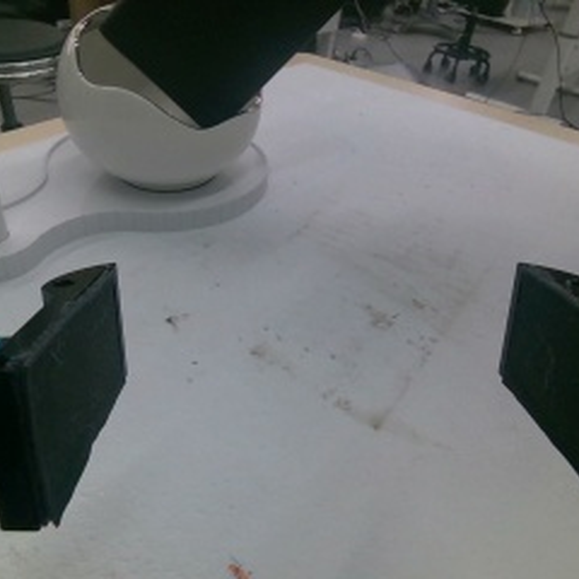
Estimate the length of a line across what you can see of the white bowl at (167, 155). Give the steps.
Real span ~ 12.1 cm
Opposite edges: (60, 65), (230, 162)
Span in the image = sqrt((230 - 60)**2 + (162 - 65)**2) = 196 px
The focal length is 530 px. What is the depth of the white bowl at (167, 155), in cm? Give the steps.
Distance from the camera = focal length * real span / span in the image = 530 * 12.1 / 196 = 32.7 cm
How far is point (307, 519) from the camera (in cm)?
20.3
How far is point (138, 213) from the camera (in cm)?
34.8
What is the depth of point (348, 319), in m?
0.300
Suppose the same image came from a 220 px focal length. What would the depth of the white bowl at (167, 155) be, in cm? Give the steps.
Distance from the camera = focal length * real span / span in the image = 220 * 12.1 / 196 = 13.6 cm
